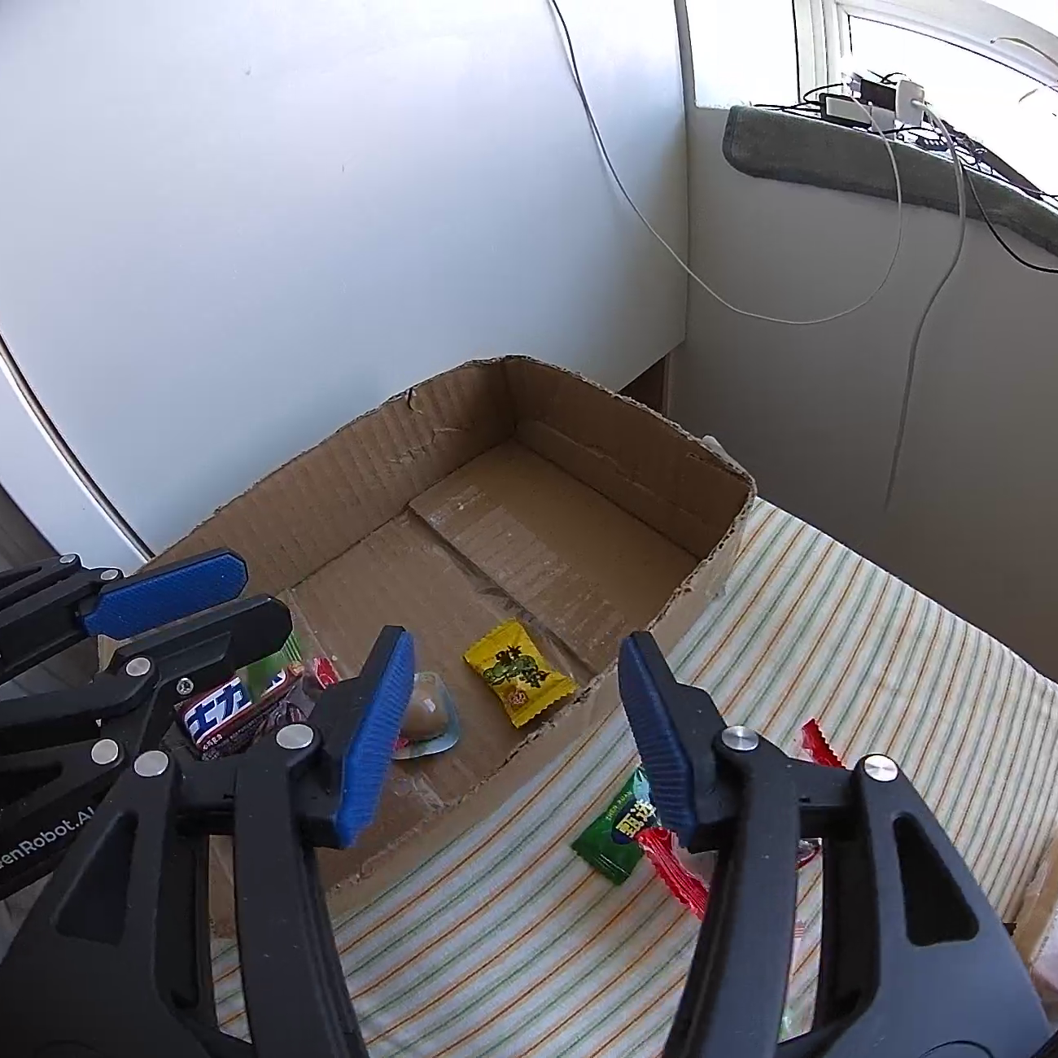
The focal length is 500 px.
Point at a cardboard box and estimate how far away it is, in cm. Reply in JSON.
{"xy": [501, 490], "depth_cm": 27.2}
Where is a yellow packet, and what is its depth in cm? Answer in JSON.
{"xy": [506, 659], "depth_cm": 19.7}
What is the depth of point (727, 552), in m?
0.17
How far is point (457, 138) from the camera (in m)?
0.26
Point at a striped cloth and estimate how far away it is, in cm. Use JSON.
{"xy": [488, 927], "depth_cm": 13.3}
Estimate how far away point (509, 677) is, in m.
0.19
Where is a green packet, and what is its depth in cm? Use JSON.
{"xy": [610, 846], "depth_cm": 14.7}
